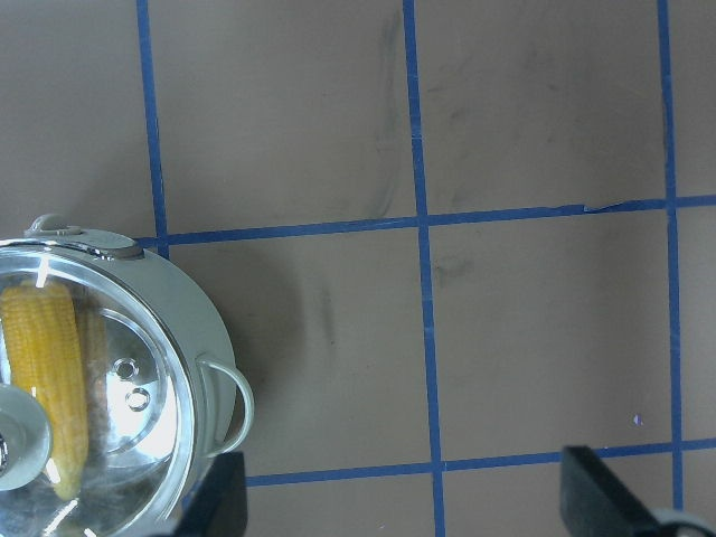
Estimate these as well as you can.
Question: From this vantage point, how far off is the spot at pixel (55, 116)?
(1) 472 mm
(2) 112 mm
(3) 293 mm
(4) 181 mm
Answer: (1)

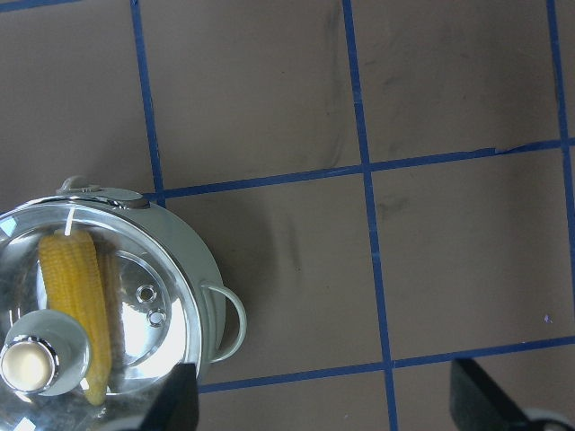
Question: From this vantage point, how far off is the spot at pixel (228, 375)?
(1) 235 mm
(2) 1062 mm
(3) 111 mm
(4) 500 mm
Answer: (4)

